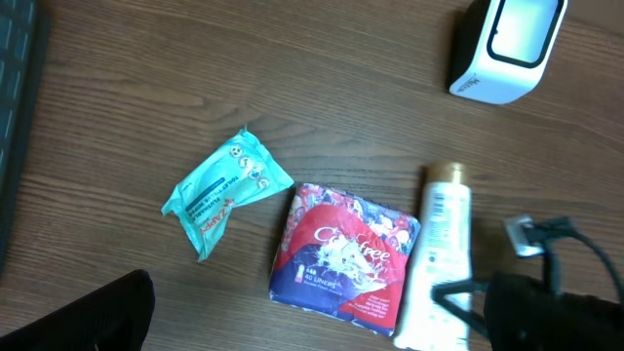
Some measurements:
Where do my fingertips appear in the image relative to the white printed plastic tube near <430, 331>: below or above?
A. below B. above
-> B.
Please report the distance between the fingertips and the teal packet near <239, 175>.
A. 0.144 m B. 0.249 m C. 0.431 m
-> B.
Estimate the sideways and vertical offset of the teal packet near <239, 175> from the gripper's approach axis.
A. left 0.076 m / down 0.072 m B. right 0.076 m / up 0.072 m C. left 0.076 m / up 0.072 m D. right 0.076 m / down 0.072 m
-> A.
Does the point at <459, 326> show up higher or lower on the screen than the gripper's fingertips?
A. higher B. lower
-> B.
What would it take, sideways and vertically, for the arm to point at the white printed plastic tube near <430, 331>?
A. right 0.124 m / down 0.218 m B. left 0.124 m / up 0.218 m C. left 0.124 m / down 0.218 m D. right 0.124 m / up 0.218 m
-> A.
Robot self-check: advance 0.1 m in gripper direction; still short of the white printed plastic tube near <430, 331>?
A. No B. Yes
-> B.
